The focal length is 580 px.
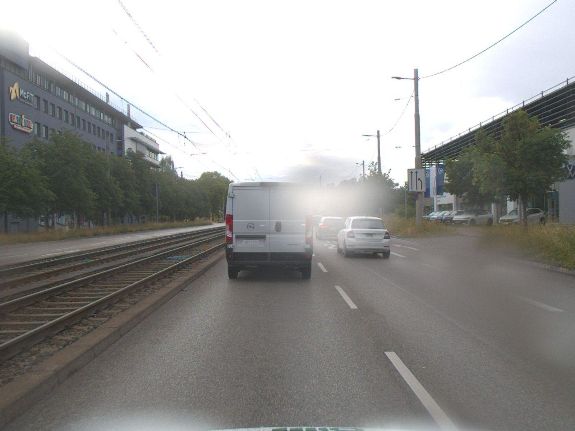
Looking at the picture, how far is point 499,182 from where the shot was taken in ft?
74.4

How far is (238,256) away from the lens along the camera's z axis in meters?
12.5

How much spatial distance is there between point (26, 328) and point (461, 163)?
5099 centimetres

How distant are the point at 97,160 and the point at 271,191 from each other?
5749 cm

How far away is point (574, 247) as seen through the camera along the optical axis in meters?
17.4

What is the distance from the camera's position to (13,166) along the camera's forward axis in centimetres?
4772

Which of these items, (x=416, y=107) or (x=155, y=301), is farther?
(x=416, y=107)

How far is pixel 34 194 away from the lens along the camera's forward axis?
47229 millimetres

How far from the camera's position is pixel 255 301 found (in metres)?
10.4

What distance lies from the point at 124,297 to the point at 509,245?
611 inches

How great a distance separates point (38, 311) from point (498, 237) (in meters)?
18.6

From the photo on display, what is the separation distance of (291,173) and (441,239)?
23.1 meters

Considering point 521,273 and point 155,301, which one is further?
point 521,273

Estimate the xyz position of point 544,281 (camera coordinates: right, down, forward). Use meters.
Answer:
(6.13, 1.49, 13.85)

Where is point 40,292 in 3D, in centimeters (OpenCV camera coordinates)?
(-453, 134, 1064)

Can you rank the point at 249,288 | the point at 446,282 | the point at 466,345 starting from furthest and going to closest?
1. the point at 446,282
2. the point at 249,288
3. the point at 466,345

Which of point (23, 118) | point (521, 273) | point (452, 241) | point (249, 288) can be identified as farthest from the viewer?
point (23, 118)

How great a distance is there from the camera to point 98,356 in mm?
6223

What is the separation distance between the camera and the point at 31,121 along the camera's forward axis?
256 ft

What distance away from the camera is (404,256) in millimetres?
20871

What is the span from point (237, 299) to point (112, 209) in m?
59.0

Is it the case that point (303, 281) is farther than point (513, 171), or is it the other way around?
point (513, 171)

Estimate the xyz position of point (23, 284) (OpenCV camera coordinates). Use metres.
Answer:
(-5.95, 1.48, 13.07)
